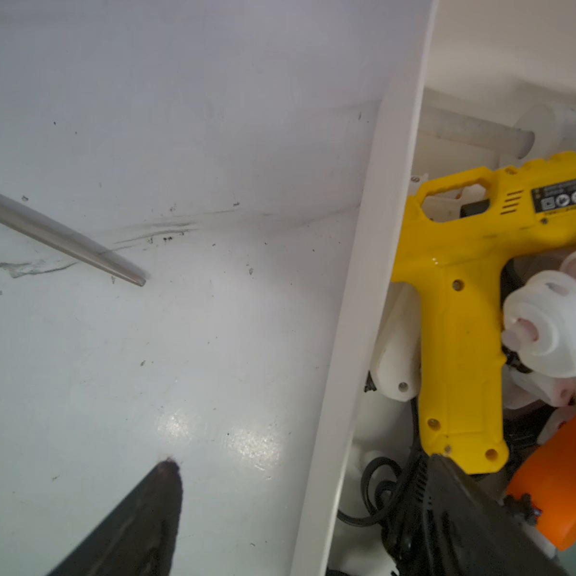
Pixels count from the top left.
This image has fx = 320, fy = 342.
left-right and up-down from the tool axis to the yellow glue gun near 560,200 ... Right 10 cm, up 6 cm.
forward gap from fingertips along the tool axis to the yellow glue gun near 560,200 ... 6 cm.
